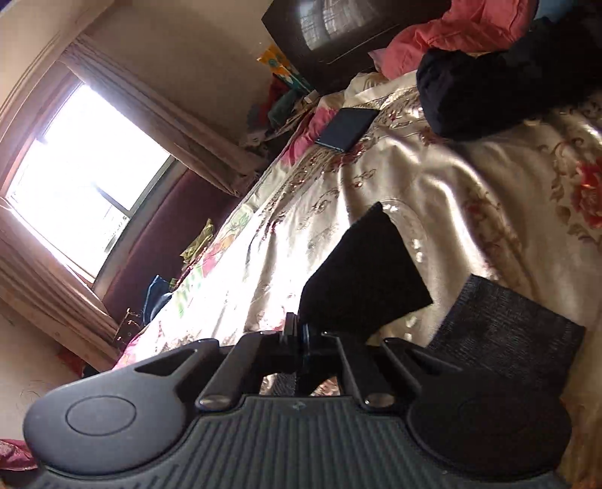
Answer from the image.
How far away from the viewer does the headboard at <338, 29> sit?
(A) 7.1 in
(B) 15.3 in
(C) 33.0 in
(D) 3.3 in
(C) 33.0 in
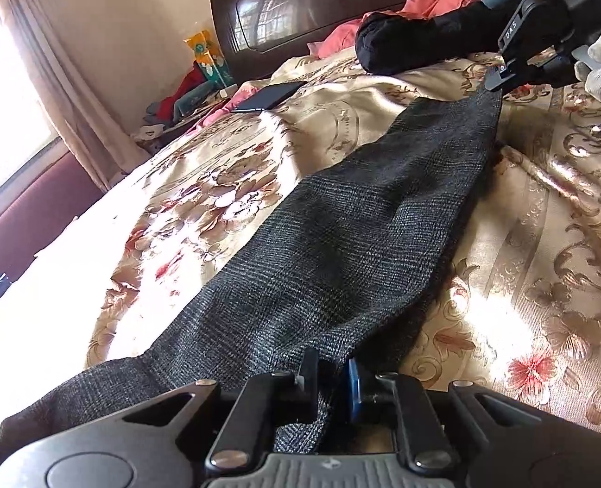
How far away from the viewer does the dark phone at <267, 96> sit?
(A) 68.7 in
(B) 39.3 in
(B) 39.3 in
